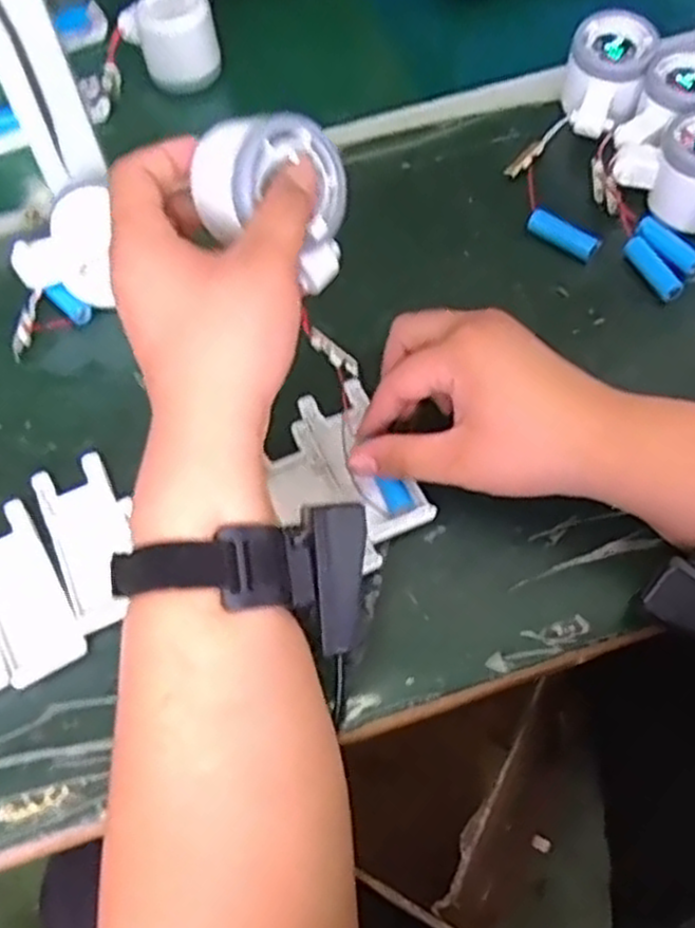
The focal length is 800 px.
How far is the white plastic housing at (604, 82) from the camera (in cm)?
56.8
